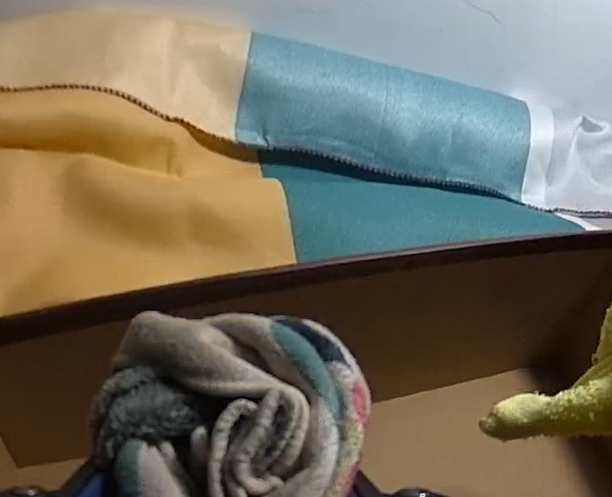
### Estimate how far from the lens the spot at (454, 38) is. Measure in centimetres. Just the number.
44.9

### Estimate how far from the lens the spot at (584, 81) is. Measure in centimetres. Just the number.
48.8

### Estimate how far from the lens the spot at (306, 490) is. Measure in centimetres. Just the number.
10.5

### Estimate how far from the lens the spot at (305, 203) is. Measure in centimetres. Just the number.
36.8

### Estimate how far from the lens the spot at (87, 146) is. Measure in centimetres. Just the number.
34.3

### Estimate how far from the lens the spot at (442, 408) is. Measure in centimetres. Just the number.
31.1

